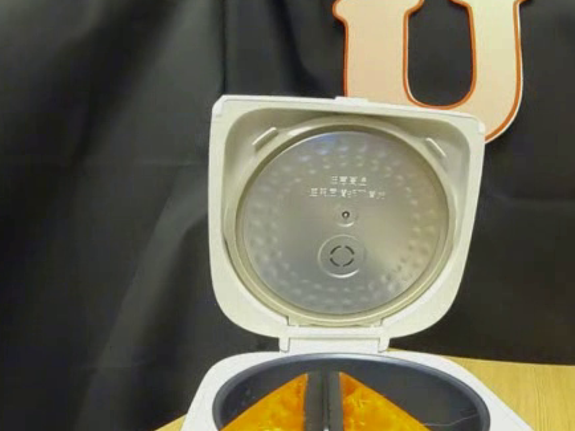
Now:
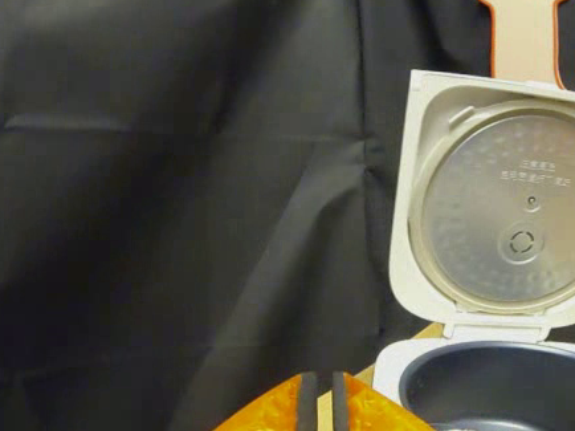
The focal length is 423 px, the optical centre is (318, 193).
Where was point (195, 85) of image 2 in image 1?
[56, 114]
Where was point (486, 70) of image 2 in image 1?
[331, 87]
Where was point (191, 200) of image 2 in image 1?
[58, 228]
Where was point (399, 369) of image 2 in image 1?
[217, 385]
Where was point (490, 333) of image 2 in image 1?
[326, 345]
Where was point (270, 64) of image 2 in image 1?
[132, 89]
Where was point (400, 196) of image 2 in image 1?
[212, 218]
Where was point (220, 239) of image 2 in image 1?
[89, 264]
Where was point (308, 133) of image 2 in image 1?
[170, 155]
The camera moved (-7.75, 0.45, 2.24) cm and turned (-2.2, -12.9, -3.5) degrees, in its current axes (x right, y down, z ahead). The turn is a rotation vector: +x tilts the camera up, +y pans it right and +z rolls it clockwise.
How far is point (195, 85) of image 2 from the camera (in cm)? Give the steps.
Same point in image 1: (56, 114)
Lens distortion: too large to triangulate
Depth by eye ≈ 63.0 cm
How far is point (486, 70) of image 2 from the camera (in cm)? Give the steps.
Same point in image 1: (331, 87)
Lens distortion: too large to triangulate
Depth by eye ≈ 66.6 cm
